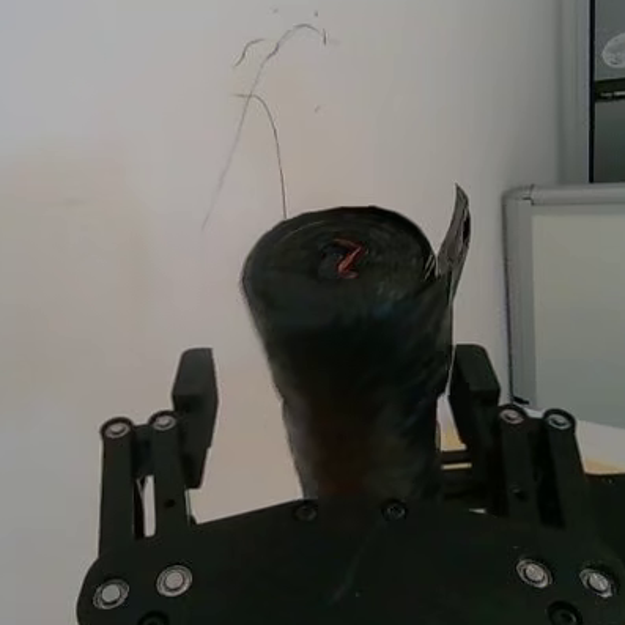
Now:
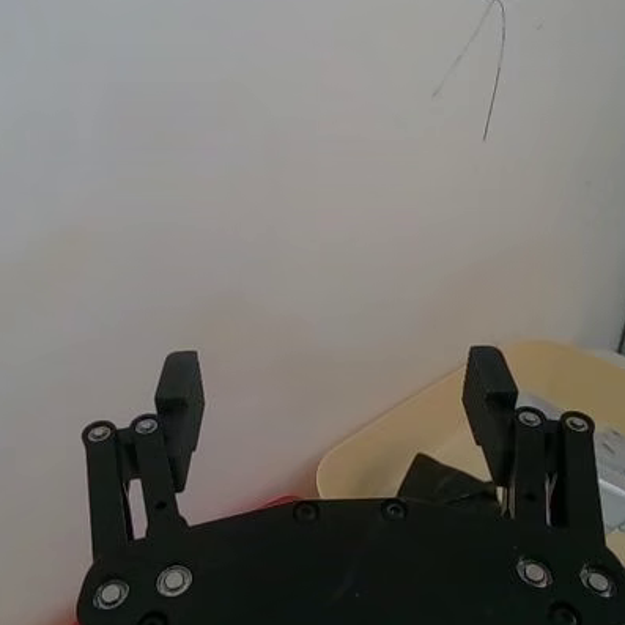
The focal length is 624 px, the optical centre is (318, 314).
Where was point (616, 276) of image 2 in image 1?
[484, 322]
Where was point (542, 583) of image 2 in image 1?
on the gripper
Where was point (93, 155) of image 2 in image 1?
out of view
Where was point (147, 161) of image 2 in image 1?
out of view
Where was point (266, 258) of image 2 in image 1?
[19, 501]
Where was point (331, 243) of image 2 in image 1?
hidden
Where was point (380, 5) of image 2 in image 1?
[88, 146]
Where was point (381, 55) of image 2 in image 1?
[111, 203]
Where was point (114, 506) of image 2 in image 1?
on the gripper
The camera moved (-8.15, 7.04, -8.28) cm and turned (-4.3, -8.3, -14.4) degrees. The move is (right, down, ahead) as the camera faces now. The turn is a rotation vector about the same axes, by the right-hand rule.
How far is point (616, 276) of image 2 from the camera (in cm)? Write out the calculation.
Same point in image 1: (484, 322)
Lens distortion: small
With the camera's turn undone = (484, 322) rotated by (4.3, 8.3, 14.4) degrees = (583, 330)
Disparity in y = 330 - 276 = 54 px
Pixels from centre = 330 - 314 = 16 px
Depth = (focal length × move down - pixels from centre × move ahead) / disparity = (624 × 7.04 - 16 × (-8.28)) / 54 = (4392.96 - (-132.48)) / 54 = 4525.44 / 54 = 83.8 cm
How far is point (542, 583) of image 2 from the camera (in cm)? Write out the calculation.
Same point in image 1: it moves with the camera, so can't triangulate
Depth ≈ 10.0 cm
